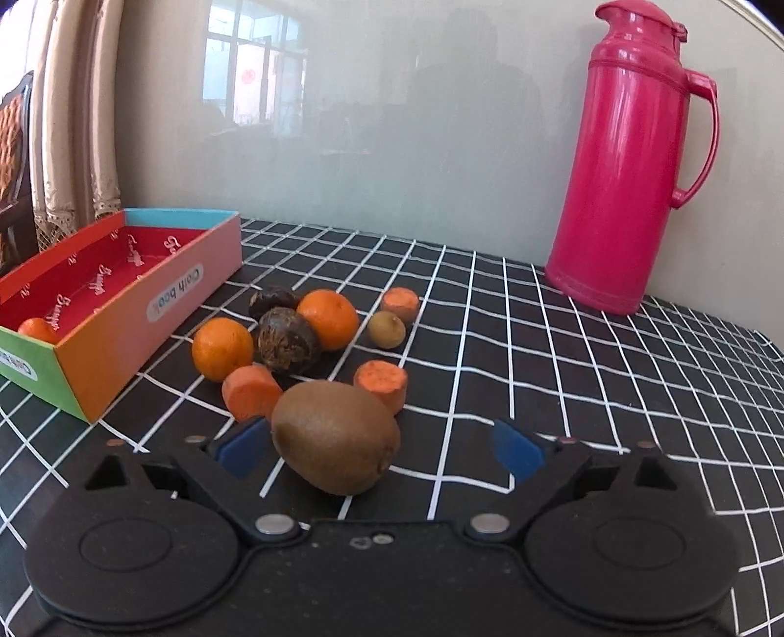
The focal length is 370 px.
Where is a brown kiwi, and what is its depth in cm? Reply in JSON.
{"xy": [333, 432], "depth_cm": 14.3}
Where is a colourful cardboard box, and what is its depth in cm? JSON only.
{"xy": [118, 308], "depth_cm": 17.7}
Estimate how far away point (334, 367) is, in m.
0.240
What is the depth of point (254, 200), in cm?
52.8
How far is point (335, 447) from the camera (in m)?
0.141
